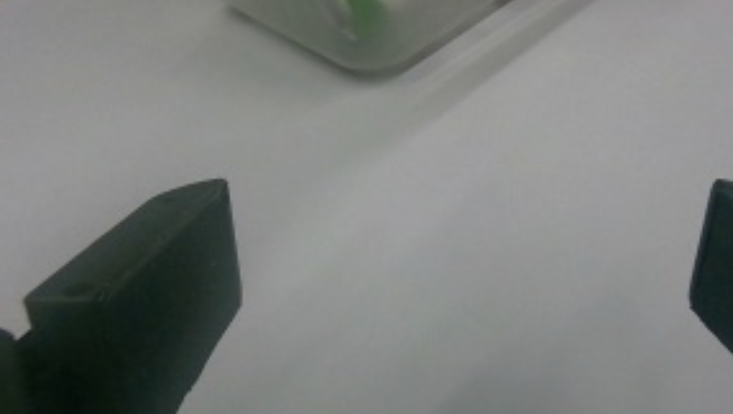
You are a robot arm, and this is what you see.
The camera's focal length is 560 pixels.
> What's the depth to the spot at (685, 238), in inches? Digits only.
5.9
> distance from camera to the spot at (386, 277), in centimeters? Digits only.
16.2
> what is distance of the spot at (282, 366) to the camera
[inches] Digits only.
5.9
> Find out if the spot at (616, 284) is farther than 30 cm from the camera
No
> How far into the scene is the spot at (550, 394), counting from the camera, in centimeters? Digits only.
12.8
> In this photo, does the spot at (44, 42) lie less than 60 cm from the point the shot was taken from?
Yes
